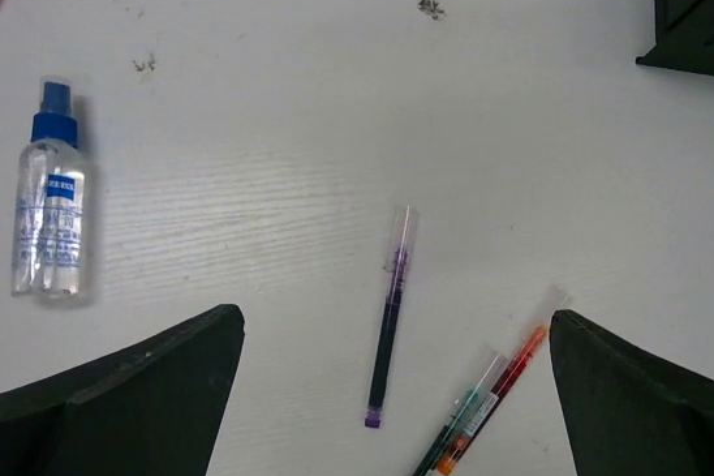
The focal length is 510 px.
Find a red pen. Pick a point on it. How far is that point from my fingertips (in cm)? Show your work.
Where the fingertips would meet: at (393, 317), depth ≈ 14.9 cm
Red pen: at (502, 387), depth ≈ 32.2 cm
Forward = object depth - fingertip depth = 32.2 - 14.9 = 17.3 cm
Right of the fingertips ≈ 6.2 cm
Down from the fingertips ≈ 6.4 cm
Total distance = sqrt(forward^2 + right^2 + down^2) = sqrt(17.3^2 + 6.2^2 + 6.4^2) = 19.5 cm
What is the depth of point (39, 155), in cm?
28.7
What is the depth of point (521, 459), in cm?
32.3
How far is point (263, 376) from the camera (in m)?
0.309
